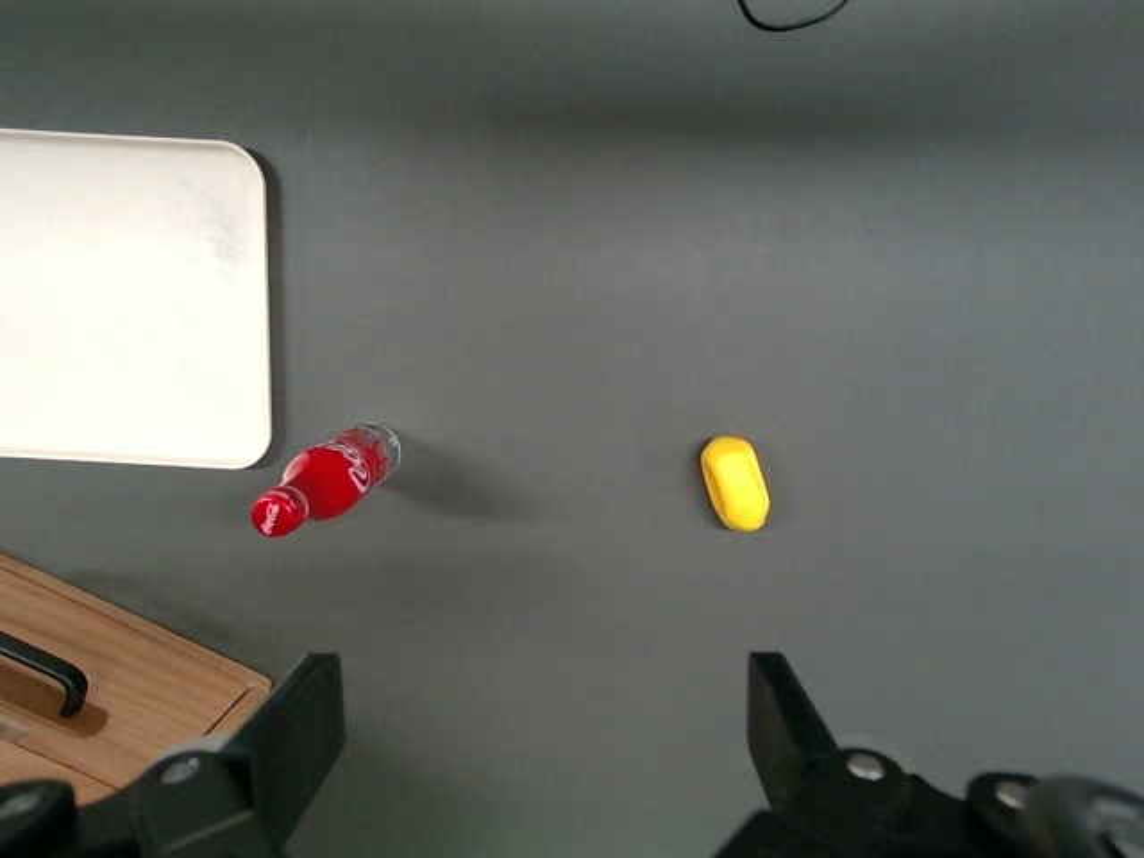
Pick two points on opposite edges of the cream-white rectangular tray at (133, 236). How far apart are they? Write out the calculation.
Actual size ≈ 26.9 cm
Edge pixels: (135, 138), (135, 462)
Size in pixels = 462 - 138 = 324 px
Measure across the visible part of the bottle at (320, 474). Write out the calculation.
Actual size ≈ 5.1 cm
Edge pixels: (303, 451), (346, 511)
Size in pixels = √((346 - 303)² + (511 - 451)²) = 74 px
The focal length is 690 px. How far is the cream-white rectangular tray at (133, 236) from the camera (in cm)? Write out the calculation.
Depth = focal length · actual size / size in pixels = 690 · 26.9 / 324 = 57.3 cm
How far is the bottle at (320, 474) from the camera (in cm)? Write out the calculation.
Depth = focal length · actual size / size in pixels = 690 · 5.1 / 74 = 47.6 cm
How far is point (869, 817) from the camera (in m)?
0.085
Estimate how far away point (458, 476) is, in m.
0.597
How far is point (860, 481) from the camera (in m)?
0.595
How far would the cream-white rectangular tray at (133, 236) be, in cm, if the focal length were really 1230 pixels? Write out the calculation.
Depth = focal length · actual size / size in pixels = 1230 · 26.9 / 324 = 102.1 cm
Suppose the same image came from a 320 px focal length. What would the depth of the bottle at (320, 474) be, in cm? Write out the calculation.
Depth = focal length · actual size / size in pixels = 320 · 5.1 / 74 = 22.1 cm
